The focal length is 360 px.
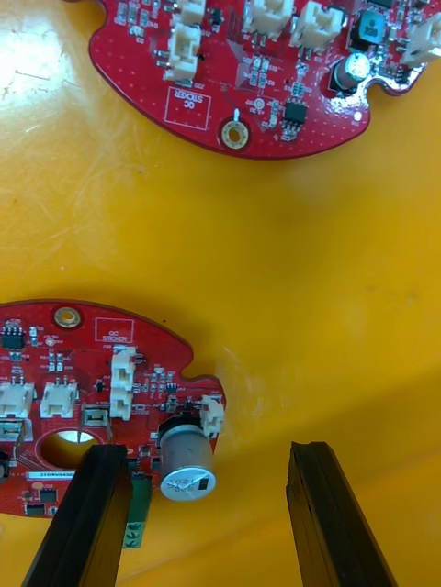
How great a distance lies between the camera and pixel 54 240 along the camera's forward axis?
97 millimetres

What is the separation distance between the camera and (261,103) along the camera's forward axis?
8.1 cm

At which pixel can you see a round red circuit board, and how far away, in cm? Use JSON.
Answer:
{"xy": [83, 385], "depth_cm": 10.3}

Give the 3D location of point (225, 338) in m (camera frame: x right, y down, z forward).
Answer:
(0.004, 0.017, 0.116)

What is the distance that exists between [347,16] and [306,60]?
14 mm

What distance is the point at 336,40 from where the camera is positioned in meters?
0.082

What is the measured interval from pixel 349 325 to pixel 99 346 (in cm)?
8.2

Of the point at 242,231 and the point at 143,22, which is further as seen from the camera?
the point at 242,231

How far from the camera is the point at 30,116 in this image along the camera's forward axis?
8.6 centimetres

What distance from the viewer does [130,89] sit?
75 mm

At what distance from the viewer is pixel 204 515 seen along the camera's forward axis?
0.464 feet

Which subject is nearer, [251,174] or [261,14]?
[261,14]

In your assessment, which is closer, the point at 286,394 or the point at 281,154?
the point at 281,154

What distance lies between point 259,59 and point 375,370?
0.109 metres

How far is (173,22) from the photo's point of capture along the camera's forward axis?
73mm

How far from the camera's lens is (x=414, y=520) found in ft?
0.447

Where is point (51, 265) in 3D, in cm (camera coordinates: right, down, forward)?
(-4.4, -0.5, 9.9)

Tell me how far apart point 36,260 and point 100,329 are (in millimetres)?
26
